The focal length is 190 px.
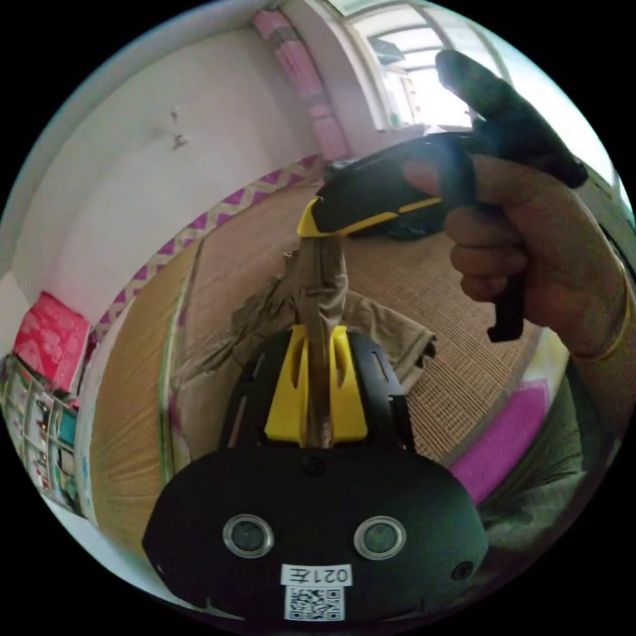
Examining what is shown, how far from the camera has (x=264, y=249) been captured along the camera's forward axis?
718 mm

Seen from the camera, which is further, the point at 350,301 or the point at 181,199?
the point at 181,199

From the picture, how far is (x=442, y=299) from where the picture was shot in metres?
0.320

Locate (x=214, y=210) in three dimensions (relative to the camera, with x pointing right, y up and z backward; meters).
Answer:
(-1.081, 1.139, -1.495)

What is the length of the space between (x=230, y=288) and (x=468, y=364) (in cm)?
69.6

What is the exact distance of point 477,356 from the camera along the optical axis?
9.63 inches

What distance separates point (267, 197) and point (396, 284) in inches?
69.49

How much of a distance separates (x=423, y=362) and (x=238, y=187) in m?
2.115

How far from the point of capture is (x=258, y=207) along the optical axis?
4.513ft

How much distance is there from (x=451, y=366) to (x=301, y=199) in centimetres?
122.4

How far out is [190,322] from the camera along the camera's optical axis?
0.573 m

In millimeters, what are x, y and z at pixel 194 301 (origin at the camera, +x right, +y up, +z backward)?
(-524, 89, -663)

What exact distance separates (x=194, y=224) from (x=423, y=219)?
6.583ft

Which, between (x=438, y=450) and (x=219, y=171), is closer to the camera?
(x=438, y=450)

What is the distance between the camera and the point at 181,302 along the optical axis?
719 millimetres

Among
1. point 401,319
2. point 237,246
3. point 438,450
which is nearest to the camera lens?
point 438,450

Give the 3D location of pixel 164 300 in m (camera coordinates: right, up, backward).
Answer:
(-0.880, 0.129, -0.822)

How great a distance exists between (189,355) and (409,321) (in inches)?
22.83

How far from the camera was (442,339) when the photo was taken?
0.280 metres

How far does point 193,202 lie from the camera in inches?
52.82

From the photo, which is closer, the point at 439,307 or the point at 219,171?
the point at 439,307

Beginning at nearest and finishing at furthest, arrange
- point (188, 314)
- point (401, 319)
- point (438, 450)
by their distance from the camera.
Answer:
point (438, 450)
point (401, 319)
point (188, 314)

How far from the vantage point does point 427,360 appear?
0.887ft
